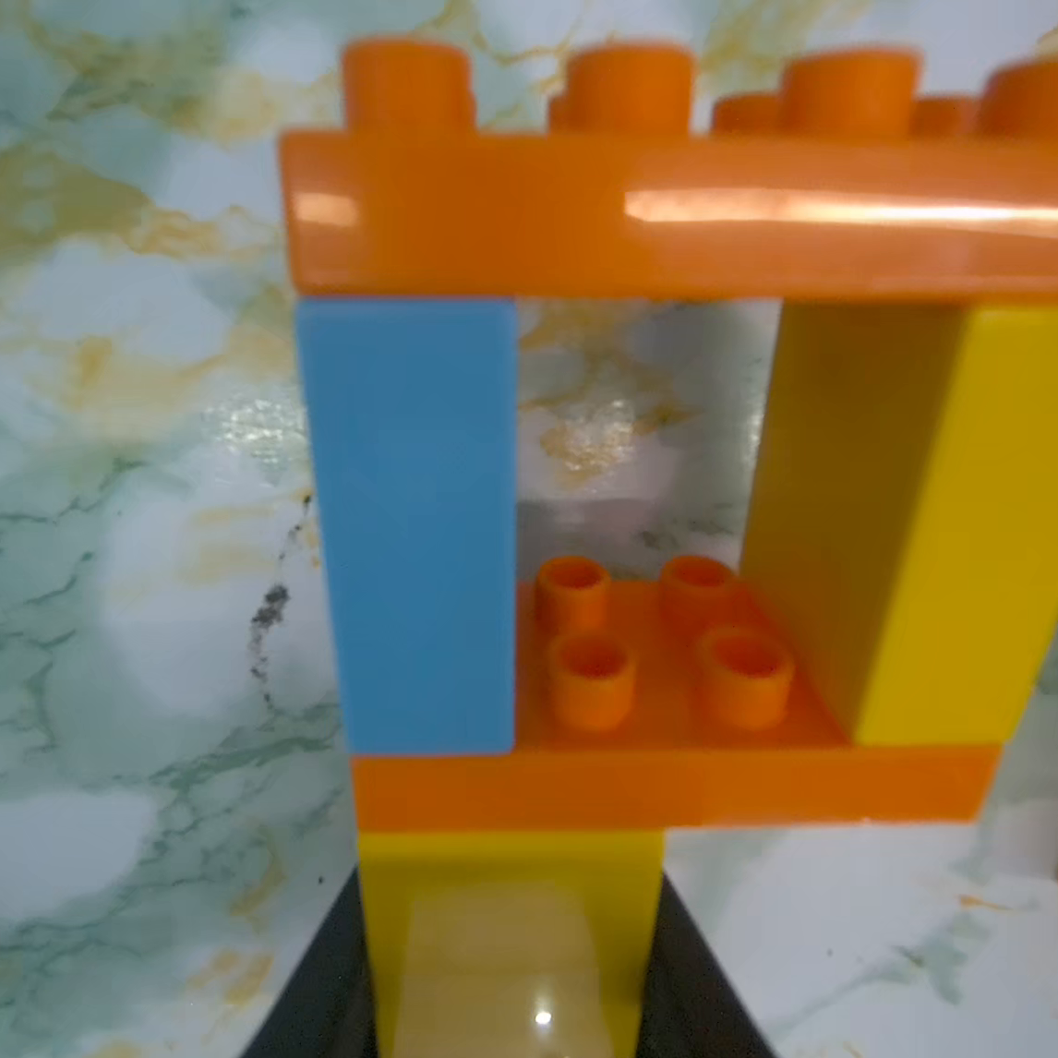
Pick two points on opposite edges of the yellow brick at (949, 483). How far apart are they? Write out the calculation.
Real size ≈ 3.8 cm
Edge pixels: (909, 744), (976, 310)
Size in the image = √((976 − 909)² + (744 − 310)²) = 439 px
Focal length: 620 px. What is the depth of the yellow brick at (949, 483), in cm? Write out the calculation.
Distance from the camera = focal length × real size ÷ size in the image = 620 × 3.8 ÷ 439 = 5.4 cm
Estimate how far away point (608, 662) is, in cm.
6.5
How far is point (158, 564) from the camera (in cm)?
10.1
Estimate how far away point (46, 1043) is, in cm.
12.1
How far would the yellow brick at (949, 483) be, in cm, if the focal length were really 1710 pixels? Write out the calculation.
Distance from the camera = focal length × real size ÷ size in the image = 1710 × 3.8 ÷ 439 = 14.8 cm
